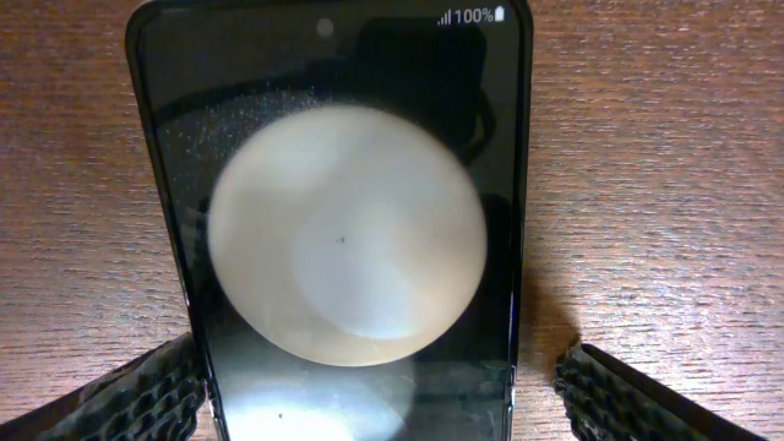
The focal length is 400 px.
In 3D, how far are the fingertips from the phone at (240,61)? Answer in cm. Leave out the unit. 7.1
